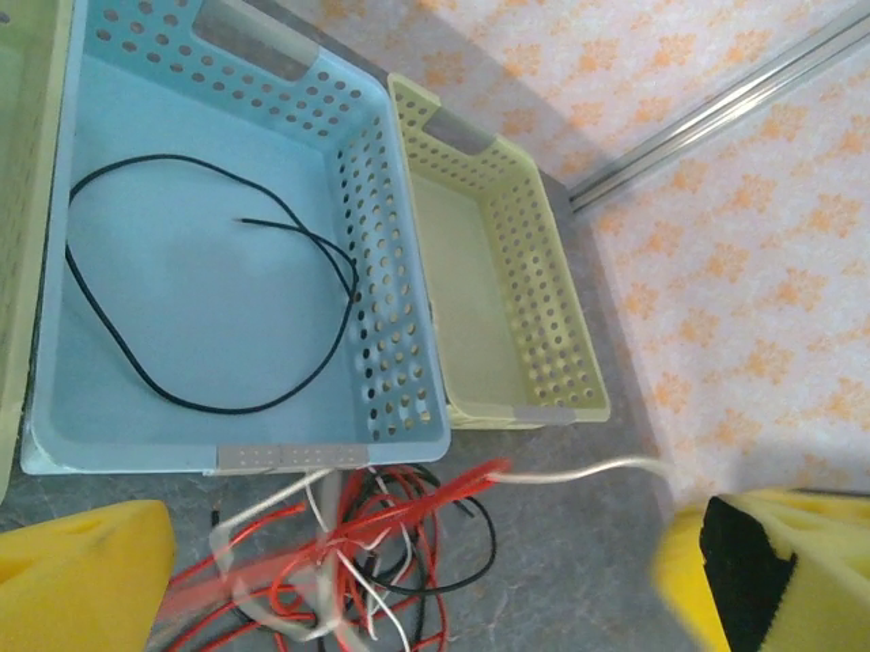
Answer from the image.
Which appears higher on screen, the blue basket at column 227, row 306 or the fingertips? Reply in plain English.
In the picture, the blue basket at column 227, row 306 appears higher than the fingertips.

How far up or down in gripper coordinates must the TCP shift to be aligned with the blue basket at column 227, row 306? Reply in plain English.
You'd move 66 millimetres down.

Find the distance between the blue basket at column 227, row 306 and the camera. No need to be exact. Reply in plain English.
It's about 344 millimetres away.

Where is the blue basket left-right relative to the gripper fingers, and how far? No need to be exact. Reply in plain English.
Maybe 134 millimetres to the left.

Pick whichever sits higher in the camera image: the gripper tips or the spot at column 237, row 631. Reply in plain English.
In the camera image, the gripper tips appear higher than the spot at column 237, row 631.

